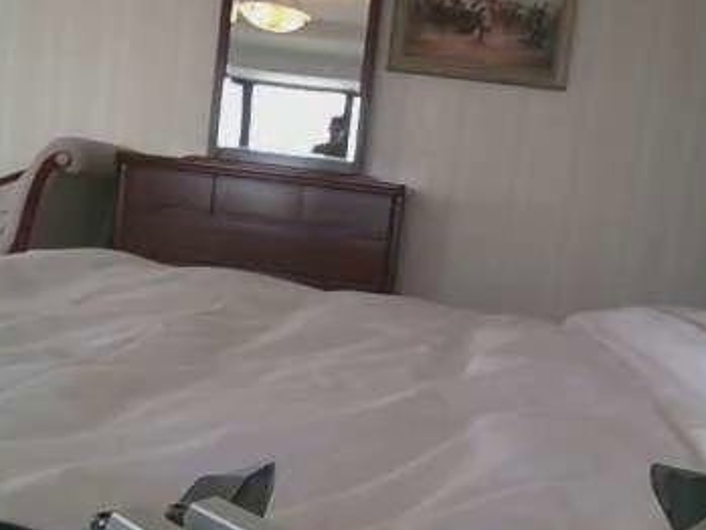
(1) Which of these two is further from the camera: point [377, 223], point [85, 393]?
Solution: point [377, 223]
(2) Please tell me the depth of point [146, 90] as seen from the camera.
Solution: 3.74 meters
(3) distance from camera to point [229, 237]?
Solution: 3.24 meters
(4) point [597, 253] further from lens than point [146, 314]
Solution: yes
